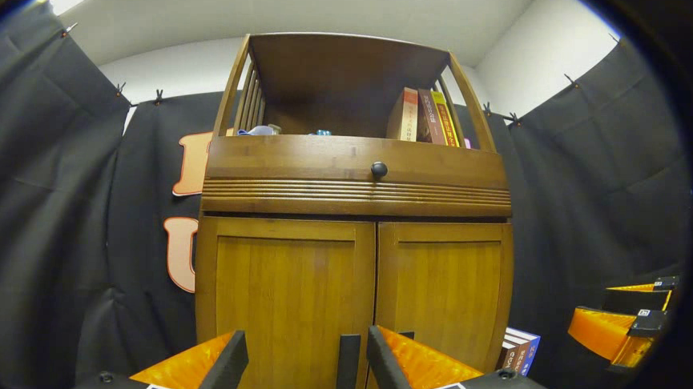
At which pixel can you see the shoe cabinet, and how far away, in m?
(354,245), 0.386 m

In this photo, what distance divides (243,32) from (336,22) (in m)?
0.830

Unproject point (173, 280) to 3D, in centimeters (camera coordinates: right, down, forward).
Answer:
(-63.0, 35.5, 73.5)

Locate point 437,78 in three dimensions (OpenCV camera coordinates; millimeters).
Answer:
(311, -433, 734)

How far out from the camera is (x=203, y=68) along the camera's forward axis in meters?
1.588

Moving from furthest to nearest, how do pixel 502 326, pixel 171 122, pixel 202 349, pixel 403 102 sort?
pixel 171 122
pixel 403 102
pixel 502 326
pixel 202 349

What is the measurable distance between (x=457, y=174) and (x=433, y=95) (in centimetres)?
38.1

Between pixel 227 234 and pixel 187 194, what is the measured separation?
0.612 metres

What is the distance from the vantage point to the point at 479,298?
15.39 inches

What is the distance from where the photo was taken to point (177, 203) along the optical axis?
814 mm

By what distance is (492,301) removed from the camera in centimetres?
38.4

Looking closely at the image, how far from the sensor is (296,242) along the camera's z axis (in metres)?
0.373

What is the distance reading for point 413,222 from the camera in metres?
0.410

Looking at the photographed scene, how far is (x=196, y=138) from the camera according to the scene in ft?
2.950

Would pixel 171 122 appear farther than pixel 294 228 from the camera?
Yes

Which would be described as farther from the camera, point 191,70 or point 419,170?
point 191,70

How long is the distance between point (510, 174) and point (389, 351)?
1343 mm

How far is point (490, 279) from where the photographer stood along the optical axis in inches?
15.68
